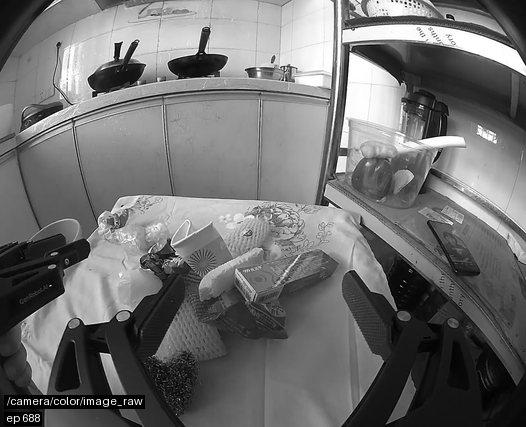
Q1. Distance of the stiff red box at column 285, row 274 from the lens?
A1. It's 21.6 centimetres away.

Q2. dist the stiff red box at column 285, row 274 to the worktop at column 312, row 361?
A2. The distance is about 10.2 centimetres.

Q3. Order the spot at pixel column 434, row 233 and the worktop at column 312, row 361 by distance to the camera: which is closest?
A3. the worktop at column 312, row 361

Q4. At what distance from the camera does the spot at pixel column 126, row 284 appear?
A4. Close to 16.7 centimetres.

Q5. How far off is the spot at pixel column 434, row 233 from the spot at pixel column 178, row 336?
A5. It's about 43.4 centimetres.

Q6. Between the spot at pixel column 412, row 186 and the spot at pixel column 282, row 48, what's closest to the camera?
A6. The spot at pixel column 412, row 186, by the look of it.

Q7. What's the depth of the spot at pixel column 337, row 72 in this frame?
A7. Close to 35.0 centimetres.

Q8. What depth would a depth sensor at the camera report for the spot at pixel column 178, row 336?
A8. I'd estimate 16.2 centimetres.

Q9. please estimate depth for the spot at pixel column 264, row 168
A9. The depth is 93.2 centimetres.

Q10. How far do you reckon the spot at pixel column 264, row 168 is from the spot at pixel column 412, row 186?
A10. I'd say 68.7 centimetres.

